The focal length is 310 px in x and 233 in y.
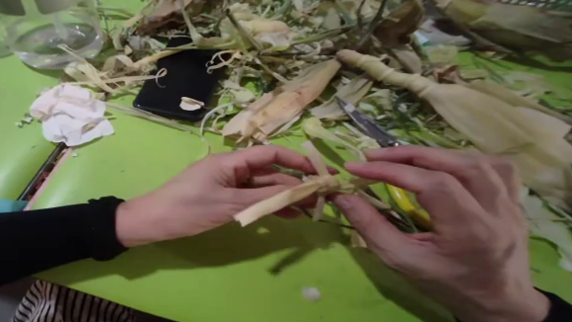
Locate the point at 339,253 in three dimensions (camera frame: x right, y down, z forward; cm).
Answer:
(3.9, 10.2, 29.9)

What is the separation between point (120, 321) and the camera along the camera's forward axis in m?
0.400

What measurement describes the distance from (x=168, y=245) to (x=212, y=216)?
0.243 feet

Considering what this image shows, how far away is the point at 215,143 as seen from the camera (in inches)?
12.53

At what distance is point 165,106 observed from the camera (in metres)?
0.314

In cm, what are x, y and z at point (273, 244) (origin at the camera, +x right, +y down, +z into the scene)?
(-1.2, 9.2, 28.0)

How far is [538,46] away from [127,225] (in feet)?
1.925

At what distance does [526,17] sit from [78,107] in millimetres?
549

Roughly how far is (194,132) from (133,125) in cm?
6.4

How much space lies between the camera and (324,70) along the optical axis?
1.252 feet

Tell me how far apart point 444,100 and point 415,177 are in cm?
24.1

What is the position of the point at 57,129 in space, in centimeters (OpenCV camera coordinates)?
(-21.0, -4.1, 24.5)

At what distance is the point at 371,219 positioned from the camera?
234 mm

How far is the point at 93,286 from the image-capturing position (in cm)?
20.2

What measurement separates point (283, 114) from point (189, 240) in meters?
0.192

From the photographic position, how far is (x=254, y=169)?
22.8 cm

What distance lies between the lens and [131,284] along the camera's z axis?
214 millimetres

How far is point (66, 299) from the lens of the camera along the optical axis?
1.145 feet
